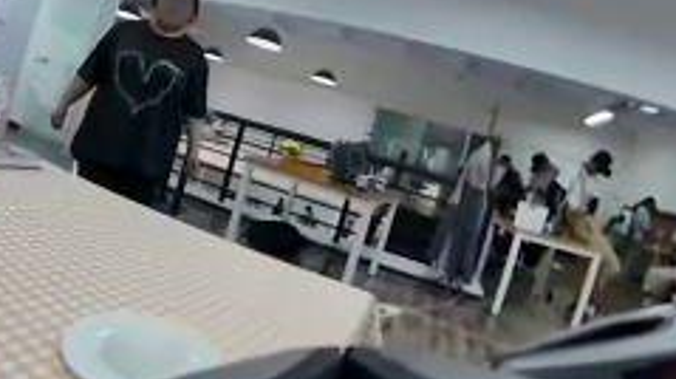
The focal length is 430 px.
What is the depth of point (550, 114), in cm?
531.4
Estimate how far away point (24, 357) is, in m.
0.298
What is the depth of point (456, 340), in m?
2.460
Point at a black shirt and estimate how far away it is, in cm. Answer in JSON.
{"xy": [148, 77], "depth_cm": 173.8}
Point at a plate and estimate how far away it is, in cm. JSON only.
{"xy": [117, 354], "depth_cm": 36.0}
